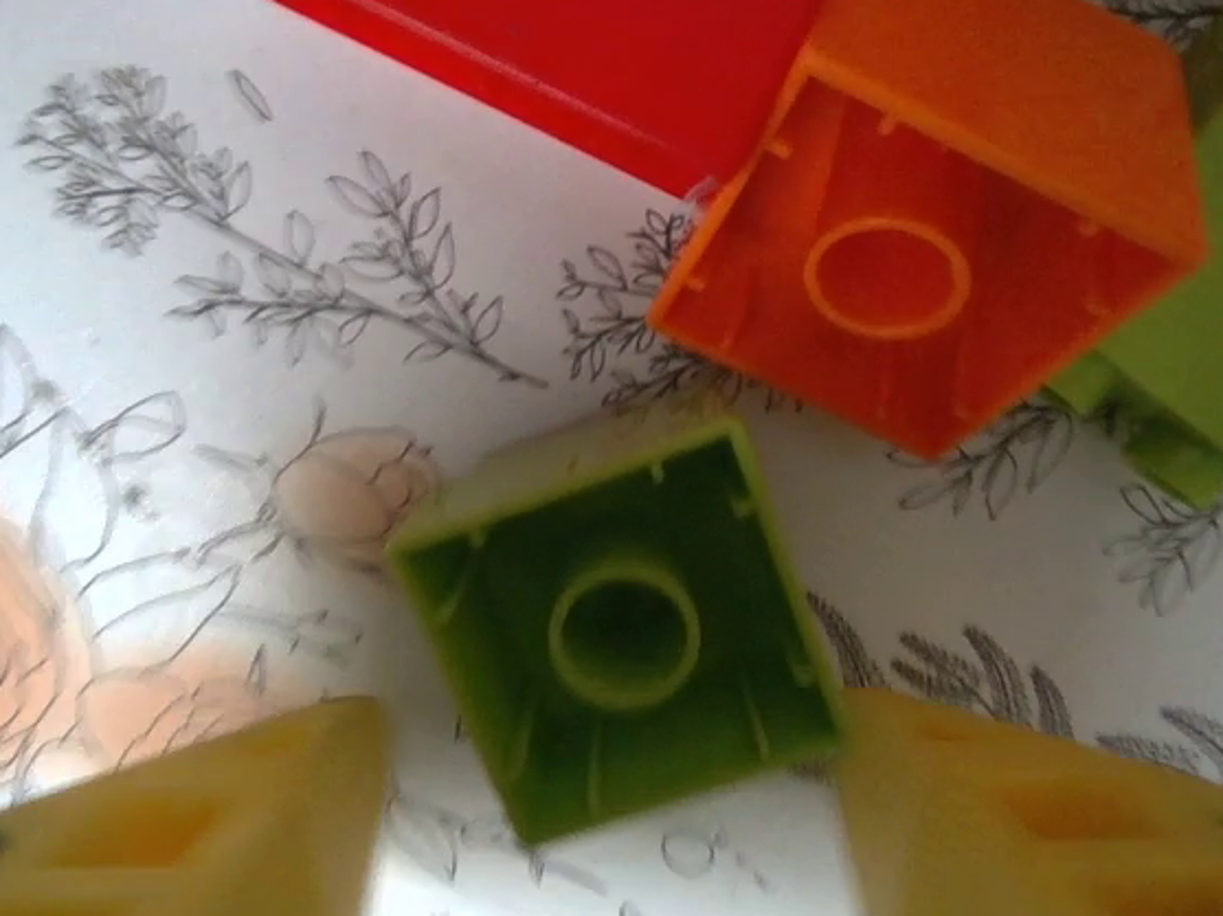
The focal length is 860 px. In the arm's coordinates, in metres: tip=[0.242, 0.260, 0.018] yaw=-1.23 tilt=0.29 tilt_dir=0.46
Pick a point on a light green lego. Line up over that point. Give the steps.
Light green lego: at (618, 638)
Spot straight below the gripper: (610, 732)
Error right in the picture: about 0.002 m
Error up in the picture: about 0.014 m
Picture right, in the arm's axes = (cos(yaw), sin(yaw)) = (cos(-1.23), sin(-1.23)) = (0.334, -0.942)
Picture up, in the arm's axes = (-sin(yaw), cos(yaw)) = (0.942, 0.334)
Move = error right * picture right + error up * picture up = 0.002 * (0.334, -0.942) + 0.014 * (0.942, 0.334) = (0.014, 0.003) m
Goal = tip + move = (0.242, 0.260) + (0.014, 0.003) = (0.256, 0.263) m
Distance to move = sqrt(0.014^2 + 0.003^2) = 0.014 m
Lined up before moving (within 0.02 m)? 0.014 < 0.02, so yes
